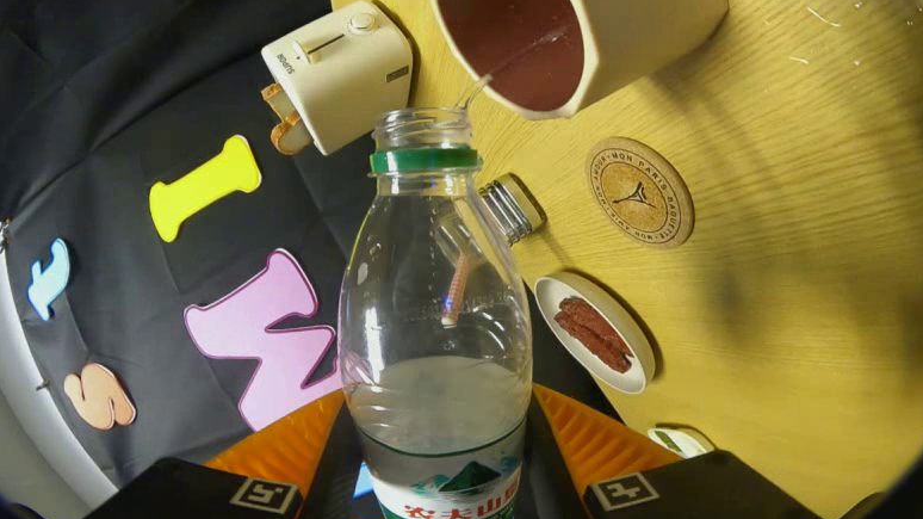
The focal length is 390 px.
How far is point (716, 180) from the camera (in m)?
0.195
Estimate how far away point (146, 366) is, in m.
0.591
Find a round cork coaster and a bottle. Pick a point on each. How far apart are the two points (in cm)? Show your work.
Round cork coaster: pixel (642, 193), depth ≈ 26.0 cm
Bottle: pixel (434, 327), depth ≈ 9.7 cm
Offset in the image plane ≈ 15.6 cm
Depth offset = 26.0 - 9.7 = 16.3 cm
Straight-line distance = √(offset in the image plane² + depth offset²) = √(15.6² + 16.3²) = 22.6 cm
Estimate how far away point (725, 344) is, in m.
0.267
